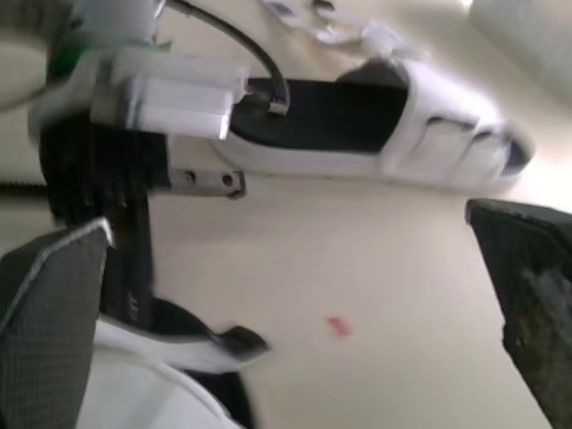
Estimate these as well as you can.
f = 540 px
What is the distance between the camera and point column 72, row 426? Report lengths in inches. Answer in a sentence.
The z-distance from the camera to point column 72, row 426 is 3 in.
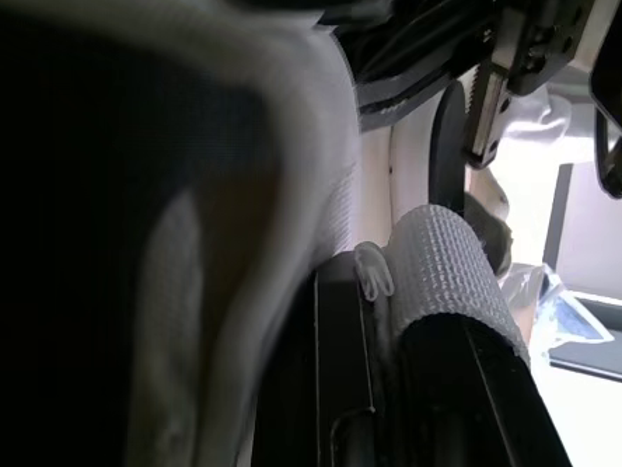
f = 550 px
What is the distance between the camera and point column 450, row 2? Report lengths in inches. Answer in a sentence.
The z-distance from the camera to point column 450, row 2 is 6 in.
